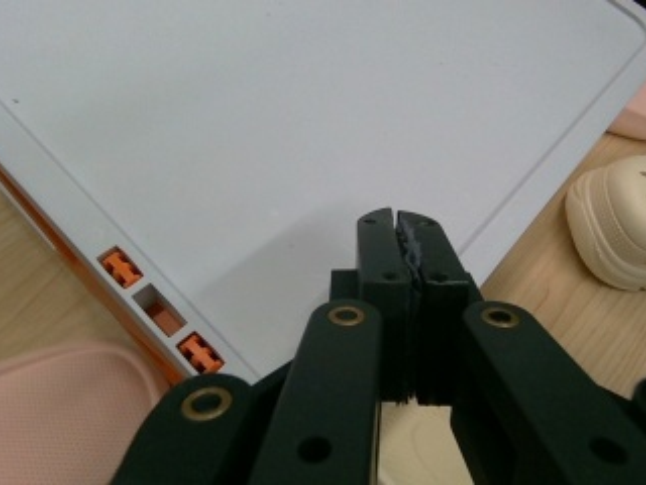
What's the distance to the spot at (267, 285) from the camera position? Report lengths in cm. 10.4 centimetres.
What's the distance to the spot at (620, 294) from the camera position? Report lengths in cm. 32.6 centimetres.
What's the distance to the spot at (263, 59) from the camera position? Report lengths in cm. 13.8 centimetres.
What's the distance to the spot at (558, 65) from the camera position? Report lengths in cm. 16.4 centimetres.
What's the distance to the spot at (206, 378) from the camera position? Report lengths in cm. 6.2 centimetres.
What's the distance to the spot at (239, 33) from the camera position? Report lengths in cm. 14.1 centimetres.
